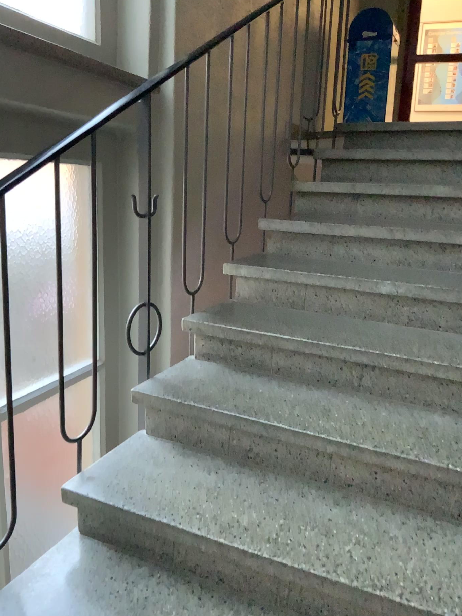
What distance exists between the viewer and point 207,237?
257cm

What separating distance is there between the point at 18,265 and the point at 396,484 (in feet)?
3.59

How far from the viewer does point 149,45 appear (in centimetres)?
216

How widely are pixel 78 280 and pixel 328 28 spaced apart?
2.18 meters

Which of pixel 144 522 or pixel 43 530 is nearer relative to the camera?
pixel 144 522

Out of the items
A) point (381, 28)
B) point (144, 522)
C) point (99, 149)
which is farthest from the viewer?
point (381, 28)

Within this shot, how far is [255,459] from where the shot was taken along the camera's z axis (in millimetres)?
1567

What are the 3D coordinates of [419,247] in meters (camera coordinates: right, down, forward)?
(0.76, -0.24, 2.15)

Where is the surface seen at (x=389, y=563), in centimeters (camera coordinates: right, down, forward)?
(35, 56, 120)

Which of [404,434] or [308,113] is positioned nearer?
[404,434]

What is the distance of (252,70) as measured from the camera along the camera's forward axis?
7.29 feet

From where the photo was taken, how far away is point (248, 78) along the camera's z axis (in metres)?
2.20

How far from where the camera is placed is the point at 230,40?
2.09 metres

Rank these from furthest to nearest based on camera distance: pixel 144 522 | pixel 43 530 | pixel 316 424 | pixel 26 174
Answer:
pixel 43 530, pixel 316 424, pixel 144 522, pixel 26 174

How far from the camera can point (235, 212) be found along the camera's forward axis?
232 centimetres

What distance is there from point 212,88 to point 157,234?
0.64 metres

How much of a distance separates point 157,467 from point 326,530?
517 millimetres

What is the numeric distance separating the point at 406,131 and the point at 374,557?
225cm

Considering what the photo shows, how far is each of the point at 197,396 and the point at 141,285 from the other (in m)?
0.81

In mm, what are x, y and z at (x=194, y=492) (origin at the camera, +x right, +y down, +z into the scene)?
(-96, 493, 1447)

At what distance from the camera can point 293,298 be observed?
2.07 metres

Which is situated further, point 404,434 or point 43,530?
point 43,530

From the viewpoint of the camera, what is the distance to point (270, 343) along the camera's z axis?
1.81 metres
